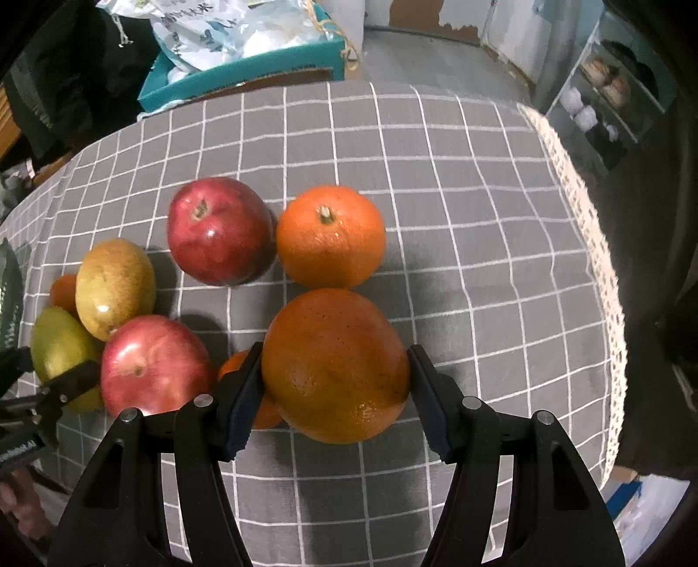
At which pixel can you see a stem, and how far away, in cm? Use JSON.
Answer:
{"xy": [326, 214], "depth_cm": 13.2}

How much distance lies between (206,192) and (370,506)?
0.700 ft

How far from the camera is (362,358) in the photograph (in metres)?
0.084

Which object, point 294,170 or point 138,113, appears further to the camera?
point 138,113

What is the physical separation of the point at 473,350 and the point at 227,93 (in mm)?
475

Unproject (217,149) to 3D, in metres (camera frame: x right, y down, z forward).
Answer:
(-0.108, -0.120, 0.205)

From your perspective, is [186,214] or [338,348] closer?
[338,348]

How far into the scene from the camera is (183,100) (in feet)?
1.016

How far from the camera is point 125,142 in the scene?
0.202 meters

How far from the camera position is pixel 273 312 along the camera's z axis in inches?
6.85

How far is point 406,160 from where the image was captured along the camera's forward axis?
0.201 meters

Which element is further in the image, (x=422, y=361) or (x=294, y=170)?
(x=294, y=170)

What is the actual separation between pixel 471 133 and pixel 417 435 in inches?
9.77

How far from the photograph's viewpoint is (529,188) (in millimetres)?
183

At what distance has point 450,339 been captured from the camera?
162 millimetres

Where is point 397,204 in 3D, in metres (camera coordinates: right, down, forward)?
(0.045, -0.058, 0.194)

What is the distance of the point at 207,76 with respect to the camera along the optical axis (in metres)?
0.288

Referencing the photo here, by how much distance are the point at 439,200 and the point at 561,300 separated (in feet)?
0.421
